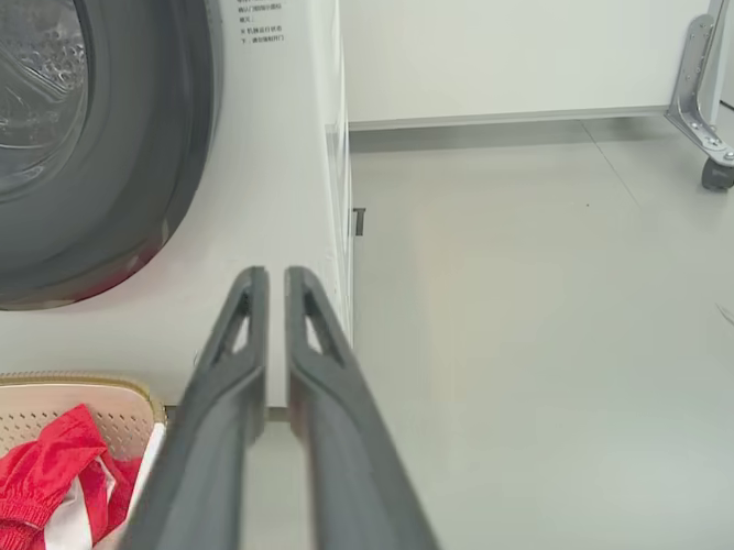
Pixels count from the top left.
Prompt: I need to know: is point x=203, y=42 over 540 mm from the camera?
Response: nope

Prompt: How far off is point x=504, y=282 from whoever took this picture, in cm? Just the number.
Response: 78.4

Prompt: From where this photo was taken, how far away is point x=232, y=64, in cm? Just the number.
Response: 33.3

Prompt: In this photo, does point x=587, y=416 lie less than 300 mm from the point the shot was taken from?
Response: nope

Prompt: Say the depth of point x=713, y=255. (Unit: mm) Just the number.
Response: 819

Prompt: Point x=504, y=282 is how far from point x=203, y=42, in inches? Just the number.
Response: 22.9

